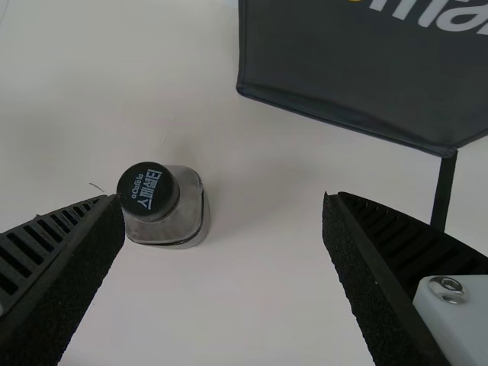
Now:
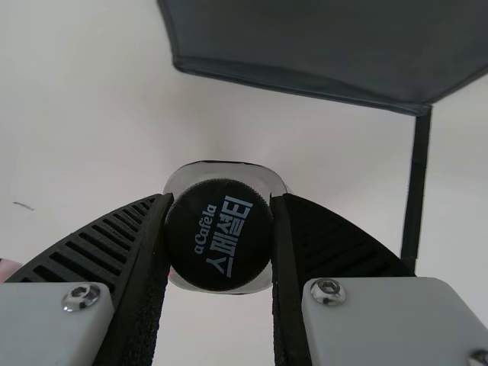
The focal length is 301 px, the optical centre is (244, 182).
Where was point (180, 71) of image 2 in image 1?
[240, 95]
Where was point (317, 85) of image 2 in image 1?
[357, 119]
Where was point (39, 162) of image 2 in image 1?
[113, 152]
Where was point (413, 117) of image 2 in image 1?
[439, 158]
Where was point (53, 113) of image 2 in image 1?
[131, 115]
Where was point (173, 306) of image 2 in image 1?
[208, 293]
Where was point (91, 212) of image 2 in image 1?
hidden
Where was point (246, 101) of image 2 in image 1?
[293, 125]
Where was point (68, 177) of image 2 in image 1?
hidden
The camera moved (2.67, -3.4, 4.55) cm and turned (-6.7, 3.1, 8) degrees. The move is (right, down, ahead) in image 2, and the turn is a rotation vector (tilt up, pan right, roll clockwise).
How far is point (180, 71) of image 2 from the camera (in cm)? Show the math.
Match in image 1: (240, 95)
Lens distortion: small
Without the rotation = (240, 95) rotated by (6.7, -3.1, -8) degrees = (208, 58)
Shift in x = 208 − 180 = 28 px
Pixels from centre = 208 − 244 = -36 px
Depth = (focal length × move right − pixels from centre × move ahead) ÷ shift = (301 × 2.67 − (-36) × 4.55) ÷ 28 = (803.67 − (-163.8)) ÷ 28 = 967.47 ÷ 28 = 34.6 cm
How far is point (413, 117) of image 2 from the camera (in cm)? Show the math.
Match in image 1: (439, 158)
Lens distortion: small
Without the rotation = (439, 158) rotated by (6.7, -3.1, -8) degrees = (413, 98)
Shift in y = 98 − 117 = -19 px
Pixels from centre = 98 − 182 = -84 px
Depth = (focal length × move down − pixels from centre × move ahead) ÷ shift = (301 × (-3.4) − (-84) × 4.55) ÷ (-19) = (-1023.4 − (-382.2)) ÷ (-19) = -641.2 ÷ (-19) = 33.7 cm
